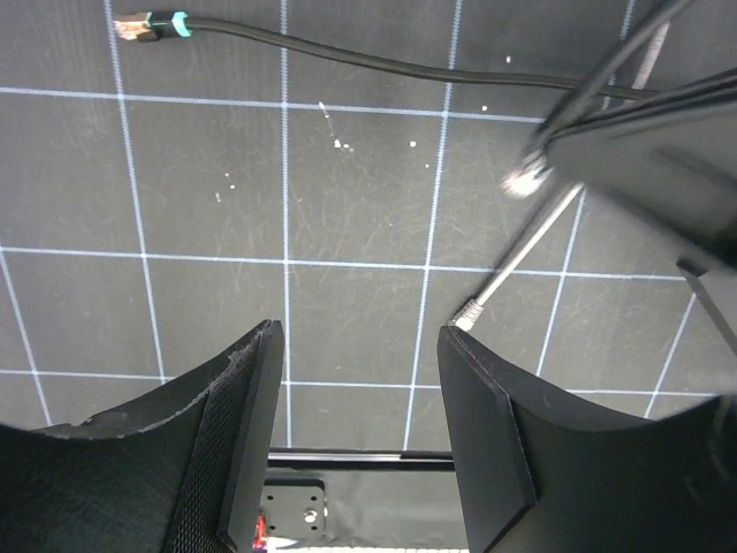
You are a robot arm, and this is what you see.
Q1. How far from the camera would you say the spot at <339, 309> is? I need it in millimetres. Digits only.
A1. 350

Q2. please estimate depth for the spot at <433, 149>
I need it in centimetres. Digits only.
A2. 30.4

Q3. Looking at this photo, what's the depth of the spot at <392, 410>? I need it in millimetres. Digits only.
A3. 390

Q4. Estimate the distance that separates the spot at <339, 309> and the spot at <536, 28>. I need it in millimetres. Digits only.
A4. 230

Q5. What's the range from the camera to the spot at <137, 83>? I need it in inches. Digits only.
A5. 11.2

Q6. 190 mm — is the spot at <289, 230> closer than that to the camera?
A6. No

